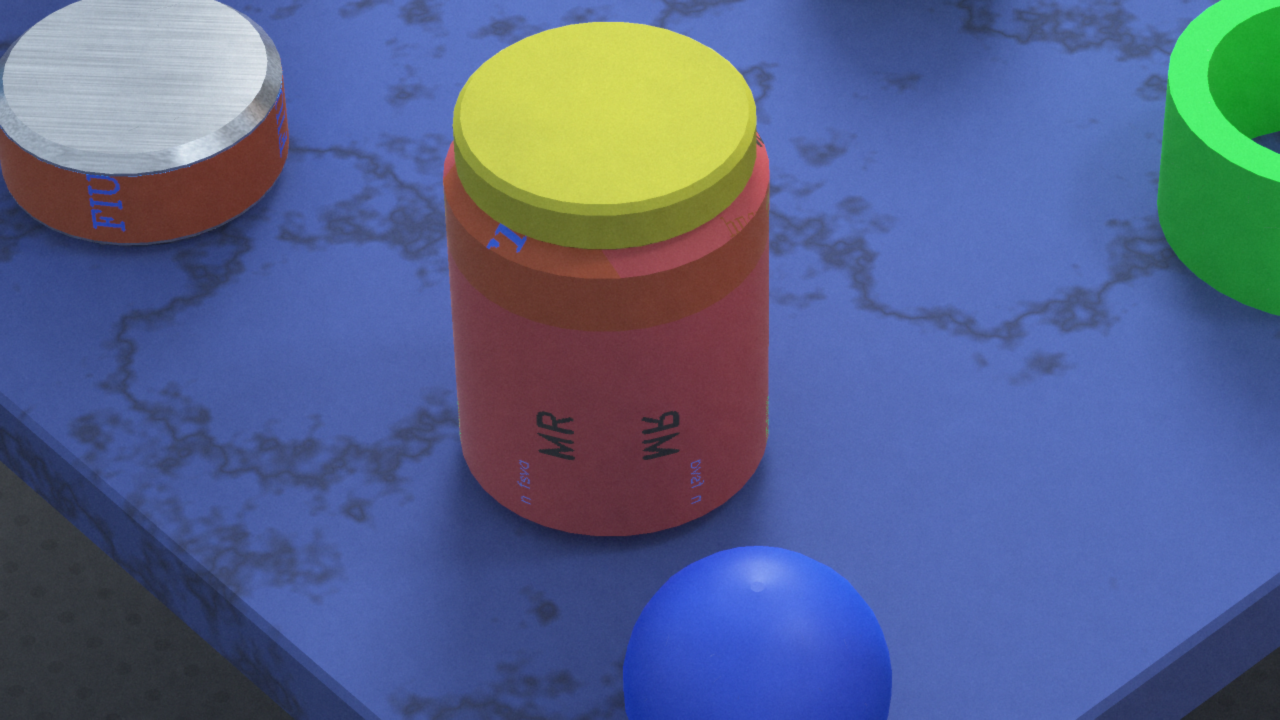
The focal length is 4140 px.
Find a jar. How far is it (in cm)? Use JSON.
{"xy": [609, 278], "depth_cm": 104.1}
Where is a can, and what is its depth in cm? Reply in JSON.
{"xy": [141, 119], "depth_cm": 119.0}
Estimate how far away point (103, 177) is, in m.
1.180
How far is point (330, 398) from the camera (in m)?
1.153
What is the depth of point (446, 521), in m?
1.117
